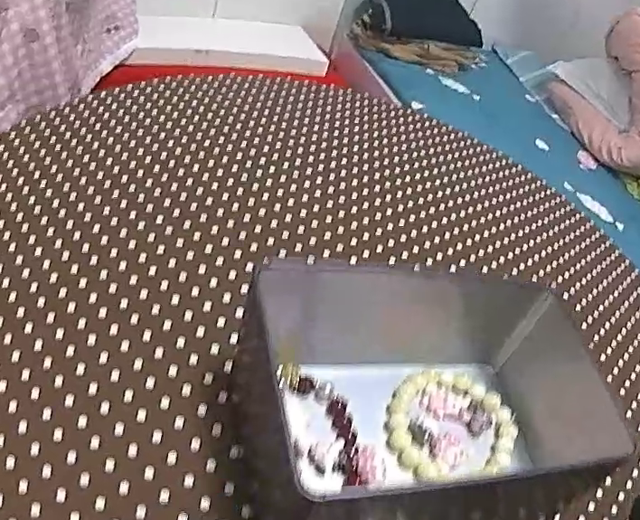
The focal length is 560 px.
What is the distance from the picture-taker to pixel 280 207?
0.35 metres

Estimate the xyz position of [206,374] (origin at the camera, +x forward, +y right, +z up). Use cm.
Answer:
(24.3, -5.1, -5.0)

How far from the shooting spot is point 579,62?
5.007 ft

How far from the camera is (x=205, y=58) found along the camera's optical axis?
1357mm

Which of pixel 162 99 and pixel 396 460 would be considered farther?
pixel 162 99

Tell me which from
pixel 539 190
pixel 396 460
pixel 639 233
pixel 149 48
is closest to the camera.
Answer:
pixel 396 460

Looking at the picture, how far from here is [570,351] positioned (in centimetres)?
23.2

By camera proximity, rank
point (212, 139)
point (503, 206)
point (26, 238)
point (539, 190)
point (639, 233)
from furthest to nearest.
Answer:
point (639, 233)
point (539, 190)
point (503, 206)
point (212, 139)
point (26, 238)

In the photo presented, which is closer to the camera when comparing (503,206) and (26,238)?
(26,238)

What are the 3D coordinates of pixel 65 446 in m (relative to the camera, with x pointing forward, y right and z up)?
(0.199, -0.103, -0.069)

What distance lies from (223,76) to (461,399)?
1.163ft

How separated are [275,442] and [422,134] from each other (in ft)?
1.25

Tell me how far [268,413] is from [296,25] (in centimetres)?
167.7

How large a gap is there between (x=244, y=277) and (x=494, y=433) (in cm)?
15.2

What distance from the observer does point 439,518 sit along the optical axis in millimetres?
178

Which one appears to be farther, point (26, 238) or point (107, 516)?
point (26, 238)

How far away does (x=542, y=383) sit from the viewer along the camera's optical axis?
248mm

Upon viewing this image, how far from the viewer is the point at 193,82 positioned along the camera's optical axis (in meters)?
0.46

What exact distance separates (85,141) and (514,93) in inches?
59.64

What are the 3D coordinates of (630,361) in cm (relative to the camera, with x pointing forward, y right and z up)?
(33.8, 21.3, -5.9)

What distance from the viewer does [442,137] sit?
497mm

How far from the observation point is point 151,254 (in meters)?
0.29

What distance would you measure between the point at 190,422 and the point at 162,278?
0.283 feet
